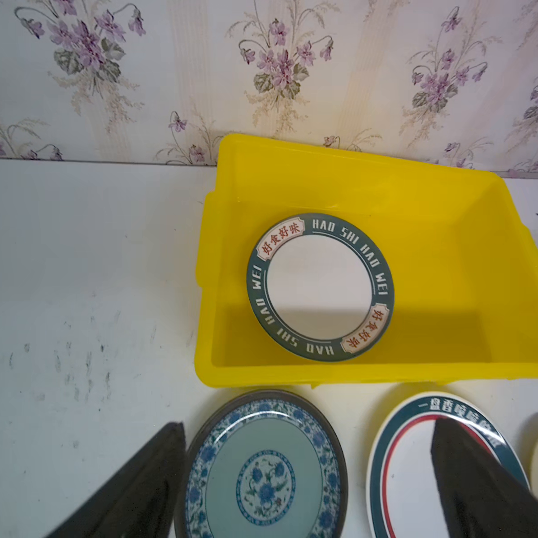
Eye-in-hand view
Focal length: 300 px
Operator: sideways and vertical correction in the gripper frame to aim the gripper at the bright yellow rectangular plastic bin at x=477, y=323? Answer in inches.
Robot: Right 8.9 in, then down 6.2 in
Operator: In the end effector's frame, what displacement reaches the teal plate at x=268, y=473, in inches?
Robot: Left 1.5 in, then down 7.9 in, then forward 4.3 in
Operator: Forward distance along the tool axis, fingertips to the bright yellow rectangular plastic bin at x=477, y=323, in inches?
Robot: About 10.3 in
